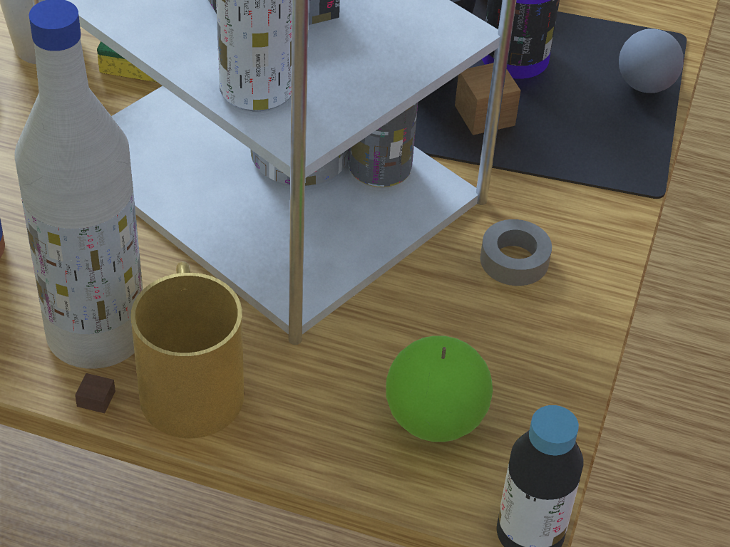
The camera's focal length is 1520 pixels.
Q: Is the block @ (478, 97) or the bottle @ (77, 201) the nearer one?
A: The bottle
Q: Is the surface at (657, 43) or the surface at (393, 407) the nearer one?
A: The surface at (393, 407)
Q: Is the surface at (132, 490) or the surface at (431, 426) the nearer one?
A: The surface at (431, 426)
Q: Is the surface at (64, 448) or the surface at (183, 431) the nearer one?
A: The surface at (183, 431)
